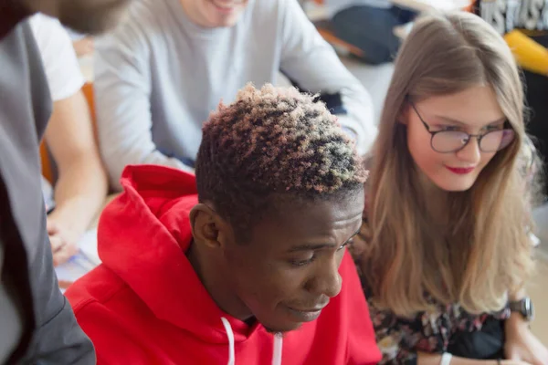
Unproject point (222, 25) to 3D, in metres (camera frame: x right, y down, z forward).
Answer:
(-0.14, -0.42, 1.39)

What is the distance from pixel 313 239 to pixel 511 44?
151 cm

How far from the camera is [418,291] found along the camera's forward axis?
3.91 feet

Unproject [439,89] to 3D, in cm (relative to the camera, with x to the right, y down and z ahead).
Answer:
(33, -18, 104)

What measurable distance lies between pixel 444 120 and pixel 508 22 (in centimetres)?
129

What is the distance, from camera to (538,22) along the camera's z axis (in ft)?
6.97

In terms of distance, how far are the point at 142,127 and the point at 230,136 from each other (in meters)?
0.72

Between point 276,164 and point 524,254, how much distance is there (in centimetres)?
92

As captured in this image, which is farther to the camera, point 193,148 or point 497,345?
point 193,148

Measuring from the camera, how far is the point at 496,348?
1.28 meters

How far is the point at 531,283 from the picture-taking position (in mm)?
1688

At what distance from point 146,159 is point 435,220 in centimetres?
71

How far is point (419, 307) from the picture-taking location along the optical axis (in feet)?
3.91

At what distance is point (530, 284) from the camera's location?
167 centimetres

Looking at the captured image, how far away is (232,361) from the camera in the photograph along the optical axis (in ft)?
2.65

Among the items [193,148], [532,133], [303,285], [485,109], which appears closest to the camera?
[303,285]

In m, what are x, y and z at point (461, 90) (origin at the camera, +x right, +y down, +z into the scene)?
(0.36, -0.18, 1.02)

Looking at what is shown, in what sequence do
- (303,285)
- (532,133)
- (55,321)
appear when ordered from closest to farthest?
(55,321) < (303,285) < (532,133)

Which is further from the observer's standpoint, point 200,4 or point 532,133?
point 532,133

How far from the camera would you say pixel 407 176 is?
3.87 ft

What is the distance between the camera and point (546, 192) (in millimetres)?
1903

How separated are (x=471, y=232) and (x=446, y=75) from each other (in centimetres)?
38
